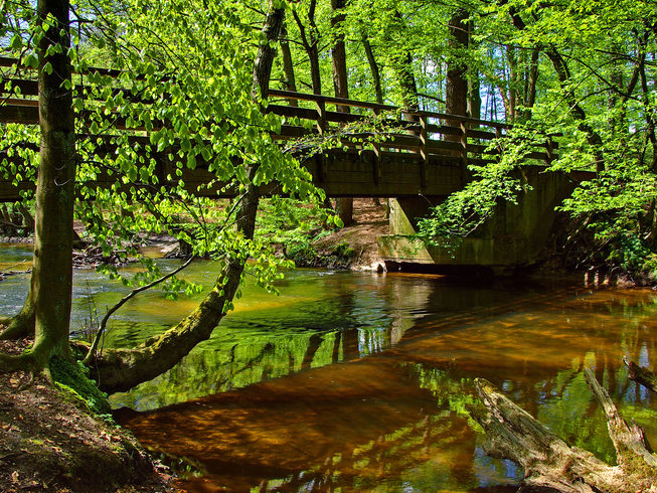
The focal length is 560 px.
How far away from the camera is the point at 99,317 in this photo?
11000mm

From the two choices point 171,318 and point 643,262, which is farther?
point 643,262

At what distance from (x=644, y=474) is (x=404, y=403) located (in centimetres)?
307

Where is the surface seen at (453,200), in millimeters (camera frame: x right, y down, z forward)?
(3599, -1315, 16359)

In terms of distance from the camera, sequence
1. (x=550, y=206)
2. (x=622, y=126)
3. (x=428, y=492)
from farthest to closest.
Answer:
(x=550, y=206) > (x=622, y=126) > (x=428, y=492)

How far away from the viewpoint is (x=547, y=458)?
15.3 feet

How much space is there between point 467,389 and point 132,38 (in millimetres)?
5746

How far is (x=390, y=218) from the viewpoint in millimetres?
19133

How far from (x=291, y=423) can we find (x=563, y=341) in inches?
236

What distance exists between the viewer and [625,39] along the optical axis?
1606cm

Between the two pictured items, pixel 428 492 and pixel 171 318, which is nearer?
pixel 428 492

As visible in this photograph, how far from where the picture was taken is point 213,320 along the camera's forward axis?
273 inches

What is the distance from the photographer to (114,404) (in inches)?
260

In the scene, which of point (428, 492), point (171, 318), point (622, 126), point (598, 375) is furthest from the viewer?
point (622, 126)

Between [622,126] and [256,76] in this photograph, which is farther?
[622,126]

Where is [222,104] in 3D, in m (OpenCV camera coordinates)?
(-0.76, -1.02, 4.00)

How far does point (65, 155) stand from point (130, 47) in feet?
3.95

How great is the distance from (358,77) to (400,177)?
13.5m

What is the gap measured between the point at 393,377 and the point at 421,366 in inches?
28.5

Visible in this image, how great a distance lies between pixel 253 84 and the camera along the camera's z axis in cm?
610

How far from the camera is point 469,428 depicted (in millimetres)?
6142

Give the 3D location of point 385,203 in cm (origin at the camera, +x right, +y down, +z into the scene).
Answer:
(268, -199, 2644)

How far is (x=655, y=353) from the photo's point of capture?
929 centimetres
